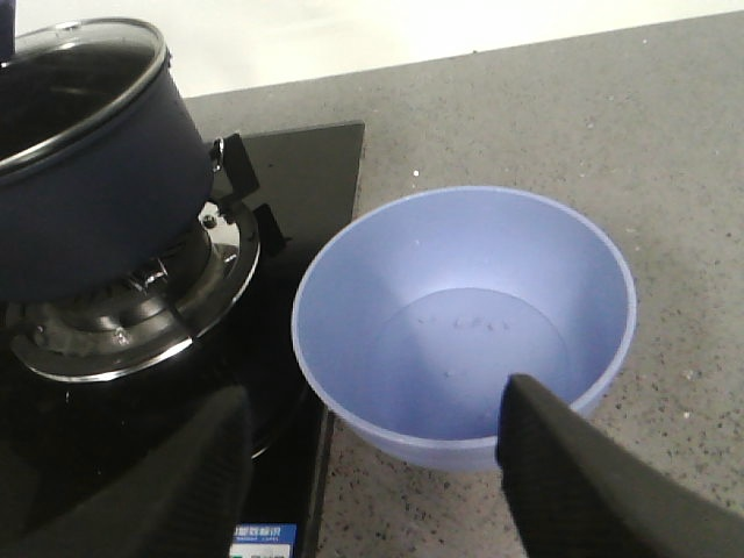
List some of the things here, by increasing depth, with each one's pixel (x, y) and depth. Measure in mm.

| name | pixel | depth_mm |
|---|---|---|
| dark blue cooking pot | [104, 162] | 272 |
| black gas stove | [63, 443] | 318 |
| blue plastic bowl | [412, 324] | 326 |

